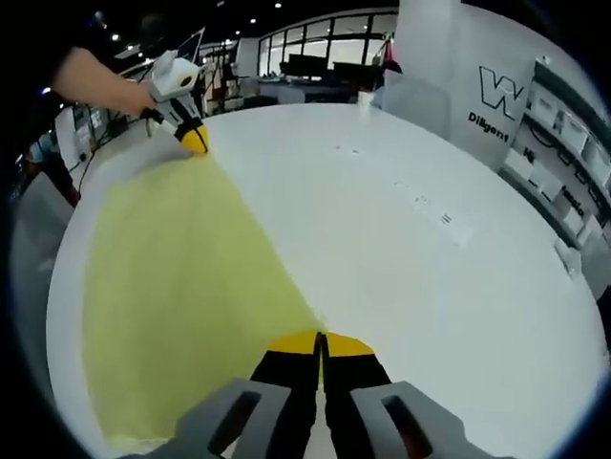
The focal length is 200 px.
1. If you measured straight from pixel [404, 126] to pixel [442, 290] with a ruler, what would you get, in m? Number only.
0.687
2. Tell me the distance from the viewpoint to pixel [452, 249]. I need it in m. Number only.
0.197
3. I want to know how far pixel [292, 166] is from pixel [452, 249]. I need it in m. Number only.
0.240
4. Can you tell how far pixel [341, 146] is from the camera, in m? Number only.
0.357
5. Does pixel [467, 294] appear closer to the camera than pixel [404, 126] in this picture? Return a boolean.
True
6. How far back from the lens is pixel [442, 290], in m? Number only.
0.158
